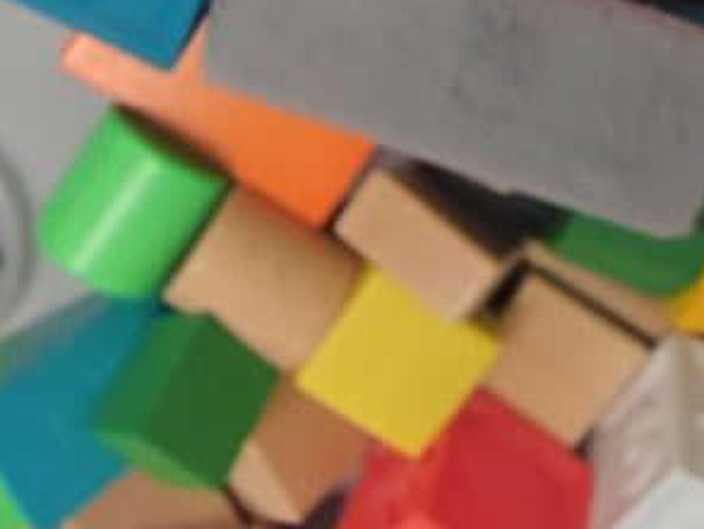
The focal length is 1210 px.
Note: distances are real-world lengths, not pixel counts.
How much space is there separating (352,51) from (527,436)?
14.9 cm

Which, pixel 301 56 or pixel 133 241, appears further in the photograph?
pixel 133 241

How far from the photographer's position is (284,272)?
35.2 cm

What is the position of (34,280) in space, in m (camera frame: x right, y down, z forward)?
(-0.102, 0.005, 0.393)

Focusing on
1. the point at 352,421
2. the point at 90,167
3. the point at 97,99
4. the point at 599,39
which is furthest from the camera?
the point at 352,421

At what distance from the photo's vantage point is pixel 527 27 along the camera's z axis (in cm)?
28.6

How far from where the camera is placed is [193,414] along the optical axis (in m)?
0.349

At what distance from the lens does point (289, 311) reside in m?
0.353

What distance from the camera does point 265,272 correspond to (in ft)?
1.150

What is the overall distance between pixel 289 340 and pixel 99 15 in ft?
0.364

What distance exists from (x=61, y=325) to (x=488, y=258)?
0.137 metres

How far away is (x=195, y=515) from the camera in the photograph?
396 mm

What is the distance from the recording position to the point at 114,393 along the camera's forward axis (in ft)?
1.192

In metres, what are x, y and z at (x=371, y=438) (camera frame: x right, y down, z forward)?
(0.006, 0.058, 0.410)

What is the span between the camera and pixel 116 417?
0.353m

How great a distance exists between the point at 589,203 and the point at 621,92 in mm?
28

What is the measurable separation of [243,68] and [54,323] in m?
0.129

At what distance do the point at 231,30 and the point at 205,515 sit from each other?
175 mm

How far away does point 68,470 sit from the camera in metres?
0.362

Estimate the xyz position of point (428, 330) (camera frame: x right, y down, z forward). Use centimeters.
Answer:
(2.2, 1.9, 35.1)

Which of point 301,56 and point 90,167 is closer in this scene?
point 301,56

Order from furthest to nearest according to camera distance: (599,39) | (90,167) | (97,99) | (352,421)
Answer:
(352,421)
(97,99)
(90,167)
(599,39)

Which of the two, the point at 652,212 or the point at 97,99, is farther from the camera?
the point at 97,99
